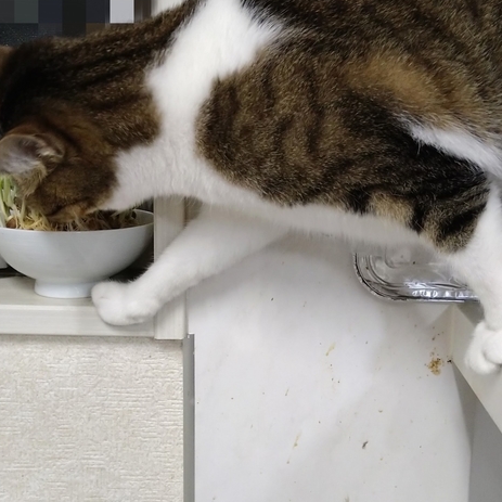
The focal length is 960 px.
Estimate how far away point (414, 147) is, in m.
0.564
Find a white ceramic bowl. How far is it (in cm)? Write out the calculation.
Pixel: (68, 255)
Edge pixels: (1, 255), (146, 246)
Span in the image = √((146 - 1)² + (255 - 246)²) = 145 px
Actual span ≈ 9.8 cm
Depth = focal length · actual span / span in the image = 960 · 9.8 / 145 = 64.9 cm
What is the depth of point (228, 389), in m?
0.707
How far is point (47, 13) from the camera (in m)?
0.694
